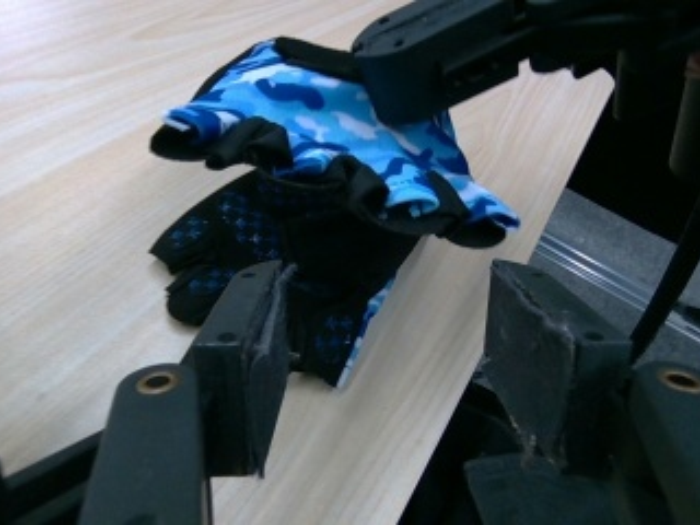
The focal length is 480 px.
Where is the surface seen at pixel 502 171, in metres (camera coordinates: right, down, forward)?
(0.087, -0.052, 0.271)

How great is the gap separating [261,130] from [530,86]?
0.975 ft

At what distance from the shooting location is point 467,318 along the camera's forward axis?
0.20 metres

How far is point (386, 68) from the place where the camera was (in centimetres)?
12.0

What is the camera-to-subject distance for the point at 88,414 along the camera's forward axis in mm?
144

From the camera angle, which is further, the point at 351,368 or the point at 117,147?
the point at 117,147

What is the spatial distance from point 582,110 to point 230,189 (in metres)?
0.27

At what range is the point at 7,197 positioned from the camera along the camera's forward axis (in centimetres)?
18.7

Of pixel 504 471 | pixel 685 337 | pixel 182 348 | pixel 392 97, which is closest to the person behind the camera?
pixel 392 97

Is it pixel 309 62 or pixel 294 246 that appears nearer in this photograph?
pixel 309 62

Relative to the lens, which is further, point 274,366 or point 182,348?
point 182,348

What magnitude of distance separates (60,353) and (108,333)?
0.01m

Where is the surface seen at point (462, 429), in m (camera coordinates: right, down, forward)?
(0.063, 0.093, 0.264)

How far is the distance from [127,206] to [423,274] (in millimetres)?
129

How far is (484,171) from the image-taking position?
26.7 centimetres

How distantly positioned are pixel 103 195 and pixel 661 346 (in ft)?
4.01

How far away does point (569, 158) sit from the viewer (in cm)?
29.5

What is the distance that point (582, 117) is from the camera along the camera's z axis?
0.34 meters

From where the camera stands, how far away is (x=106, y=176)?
206 mm

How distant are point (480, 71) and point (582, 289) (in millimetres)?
1146

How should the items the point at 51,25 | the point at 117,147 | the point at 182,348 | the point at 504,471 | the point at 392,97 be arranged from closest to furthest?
1. the point at 392,97
2. the point at 182,348
3. the point at 117,147
4. the point at 504,471
5. the point at 51,25

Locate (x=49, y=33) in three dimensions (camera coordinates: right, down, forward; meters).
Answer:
(-0.167, -0.127, 0.262)

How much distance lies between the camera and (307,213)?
18.7cm
